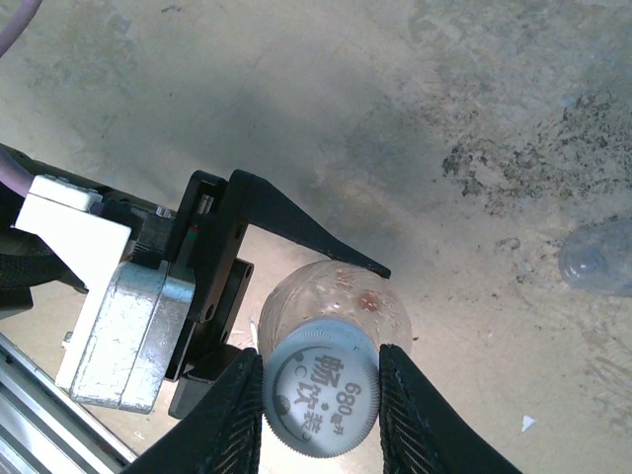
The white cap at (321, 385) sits 6 millimeters from the gripper's fingertips.
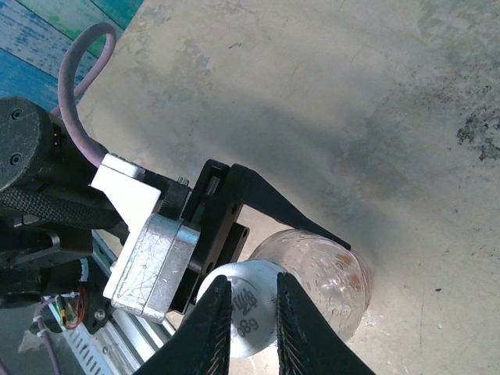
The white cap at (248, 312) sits 11 millimeters from the gripper's fingertips.
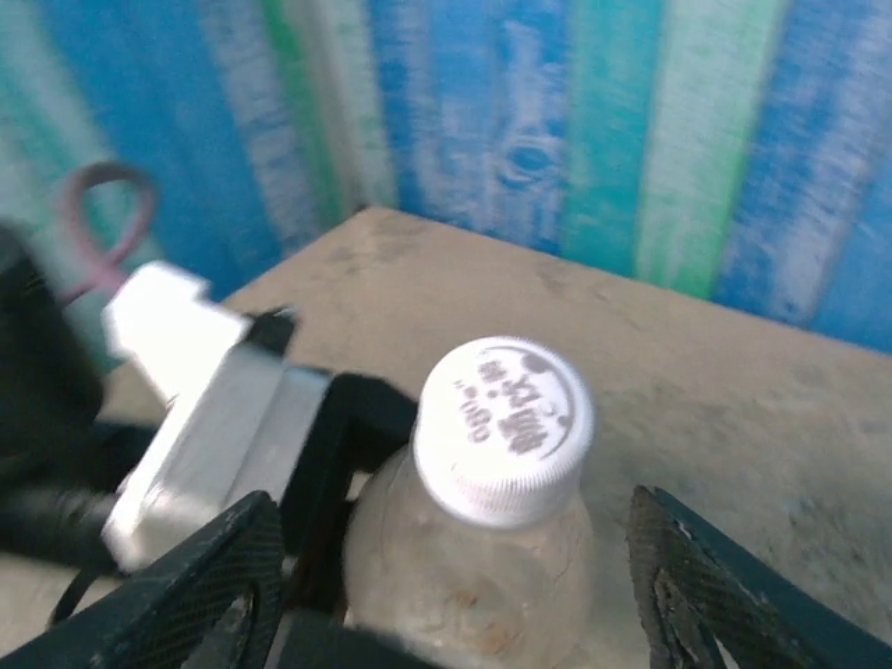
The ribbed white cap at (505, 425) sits 20 millimeters from the gripper's fingertips.
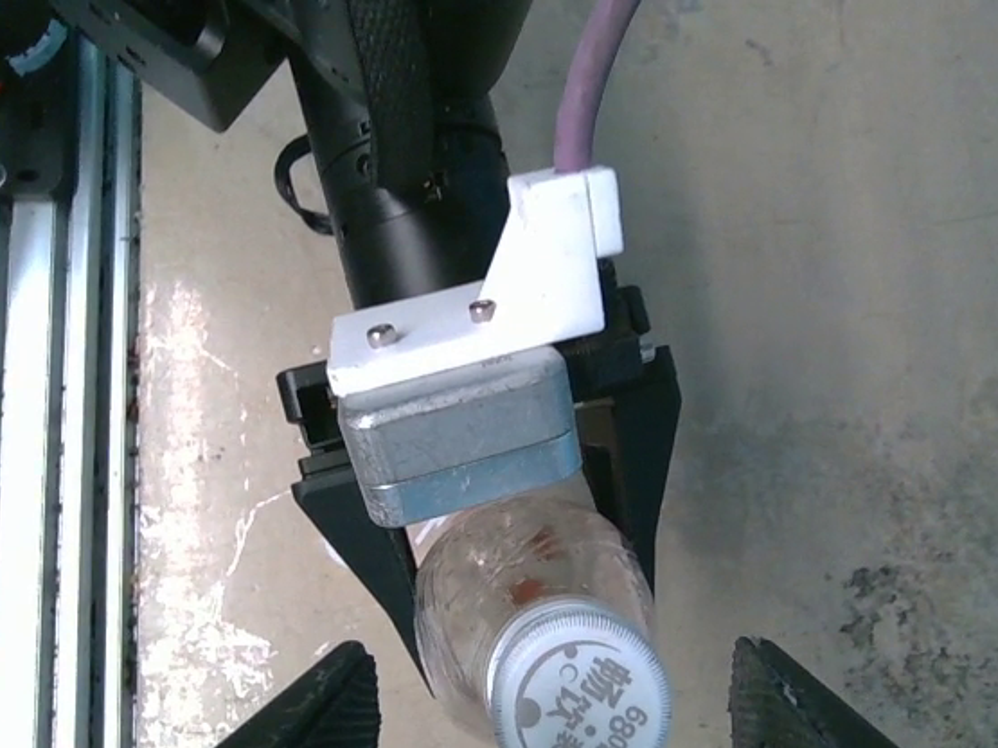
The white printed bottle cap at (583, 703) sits 21 millimeters from the gripper's fingertips.
